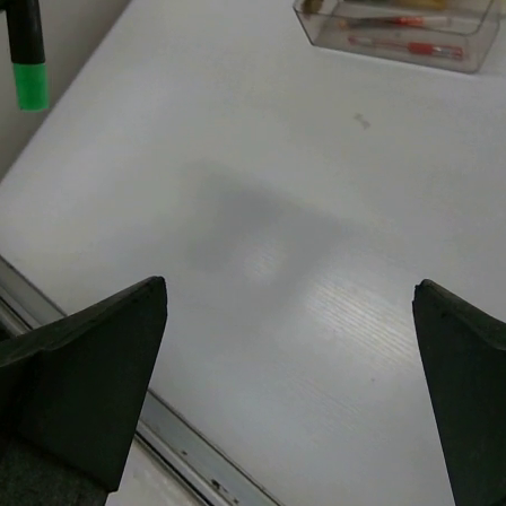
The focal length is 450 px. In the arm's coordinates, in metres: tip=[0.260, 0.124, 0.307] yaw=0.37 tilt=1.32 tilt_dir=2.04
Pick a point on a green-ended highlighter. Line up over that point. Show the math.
Green-ended highlighter: pixel (23, 8)
Going straight down, the gripper lands at: (415, 379)
Gap right in the picture: about -0.183 m
Gap up in the picture: about 0.202 m
Picture right, in the arm's axes = (cos(yaw), sin(yaw)) = (cos(0.37), sin(0.37)) = (0.932, 0.362)
Picture up, in the arm's axes = (-sin(yaw), cos(yaw)) = (-0.362, 0.932)
Move = gap right * picture right + gap up * picture up = -0.183 * (0.932, 0.362) + 0.202 * (-0.362, 0.932) = (-0.244, 0.122) m
New position = tip + move = (0.260, 0.124) + (-0.244, 0.122) = (0.016, 0.246) m
Distance to move = sqrt((-0.244)^2 + 0.122^2) = 0.273 m
Lined up before the move (within 0.02 m)? 0.273 >= 0.02, so no
